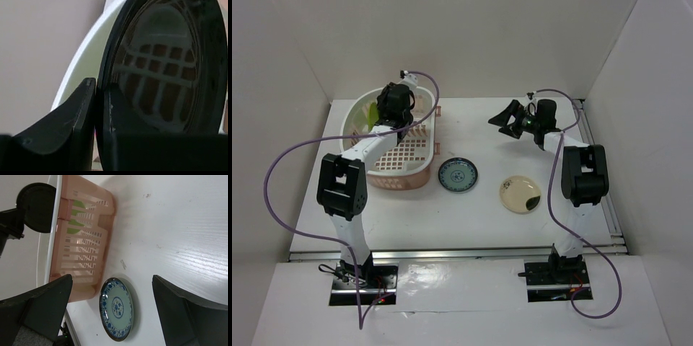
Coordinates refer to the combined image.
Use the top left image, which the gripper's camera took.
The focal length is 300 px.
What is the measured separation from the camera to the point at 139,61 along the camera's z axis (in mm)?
159

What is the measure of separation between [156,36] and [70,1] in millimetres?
394

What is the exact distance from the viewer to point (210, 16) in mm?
192

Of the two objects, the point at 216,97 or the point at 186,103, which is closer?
the point at 186,103

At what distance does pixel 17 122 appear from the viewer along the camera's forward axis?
0.470 m

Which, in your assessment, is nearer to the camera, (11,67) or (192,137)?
(192,137)

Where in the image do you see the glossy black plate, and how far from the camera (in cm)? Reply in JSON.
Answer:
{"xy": [163, 58], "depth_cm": 17.1}

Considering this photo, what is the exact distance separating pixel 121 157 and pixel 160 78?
0.141m

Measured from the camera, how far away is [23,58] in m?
0.470

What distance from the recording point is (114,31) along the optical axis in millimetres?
132

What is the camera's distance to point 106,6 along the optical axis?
54.3cm

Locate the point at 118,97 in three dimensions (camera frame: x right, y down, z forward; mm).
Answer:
(2, 5, 119)

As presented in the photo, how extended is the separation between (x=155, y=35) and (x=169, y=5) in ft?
0.066

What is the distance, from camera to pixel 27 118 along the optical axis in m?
0.482

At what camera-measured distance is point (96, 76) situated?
294 mm

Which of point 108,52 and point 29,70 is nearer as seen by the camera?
point 108,52

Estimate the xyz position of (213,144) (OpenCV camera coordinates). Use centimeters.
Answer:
(1.1, 0.7, 3.5)

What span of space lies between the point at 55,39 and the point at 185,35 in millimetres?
361
